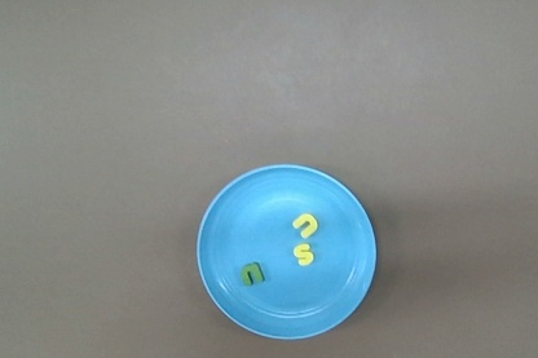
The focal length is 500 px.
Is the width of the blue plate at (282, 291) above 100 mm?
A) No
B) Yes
B

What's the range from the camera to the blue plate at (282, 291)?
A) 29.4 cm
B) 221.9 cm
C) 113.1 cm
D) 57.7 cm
D

